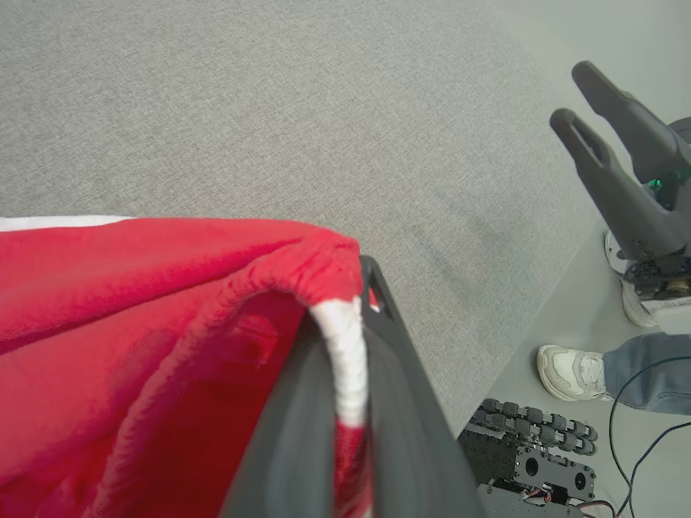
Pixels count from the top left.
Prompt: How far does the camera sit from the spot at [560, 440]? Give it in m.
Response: 0.502

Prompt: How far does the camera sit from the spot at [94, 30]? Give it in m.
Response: 0.229

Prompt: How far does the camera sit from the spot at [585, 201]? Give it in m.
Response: 0.391

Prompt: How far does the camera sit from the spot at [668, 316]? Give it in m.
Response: 0.162

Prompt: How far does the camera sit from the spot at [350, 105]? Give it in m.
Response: 0.288

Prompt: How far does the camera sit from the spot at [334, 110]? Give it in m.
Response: 0.280

